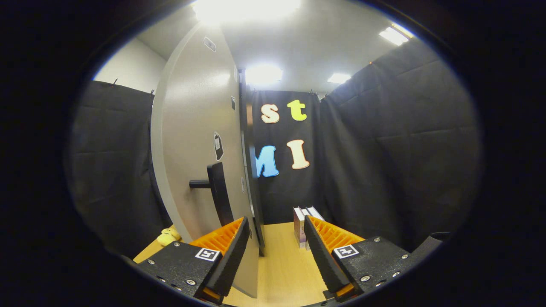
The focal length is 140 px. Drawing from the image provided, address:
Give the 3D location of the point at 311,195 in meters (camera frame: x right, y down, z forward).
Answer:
(0.310, 0.376, 1.195)

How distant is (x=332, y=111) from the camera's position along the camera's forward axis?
44.19 inches

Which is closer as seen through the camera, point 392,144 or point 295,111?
point 392,144

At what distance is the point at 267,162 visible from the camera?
3.892 feet

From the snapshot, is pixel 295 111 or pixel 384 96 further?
pixel 295 111

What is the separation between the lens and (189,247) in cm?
6.4

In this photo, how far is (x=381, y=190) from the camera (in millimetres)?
652

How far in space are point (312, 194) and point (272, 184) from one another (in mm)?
381

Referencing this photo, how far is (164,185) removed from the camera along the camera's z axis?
87mm

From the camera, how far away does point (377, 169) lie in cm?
69.7

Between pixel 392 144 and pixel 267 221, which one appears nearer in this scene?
pixel 392 144

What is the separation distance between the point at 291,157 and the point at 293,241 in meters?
0.793

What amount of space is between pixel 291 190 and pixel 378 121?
91.7cm

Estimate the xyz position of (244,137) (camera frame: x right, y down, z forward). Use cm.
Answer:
(-9.9, -7.8, 42.1)

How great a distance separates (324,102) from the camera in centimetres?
124.4

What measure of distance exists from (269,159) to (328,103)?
0.828m

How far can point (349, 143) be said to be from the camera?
3.101 ft
